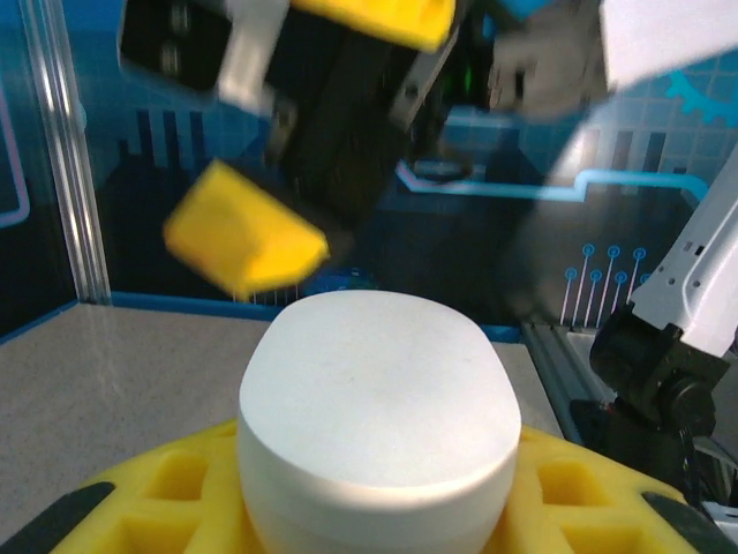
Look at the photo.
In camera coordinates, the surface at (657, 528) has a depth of 2.1 inches.
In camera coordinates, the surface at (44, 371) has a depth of 21.1 inches.
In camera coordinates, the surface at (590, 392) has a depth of 20.8 inches.
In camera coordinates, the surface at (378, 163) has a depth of 7.3 inches.
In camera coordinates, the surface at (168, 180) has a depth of 28.0 inches.
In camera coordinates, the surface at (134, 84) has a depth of 26.2 inches.
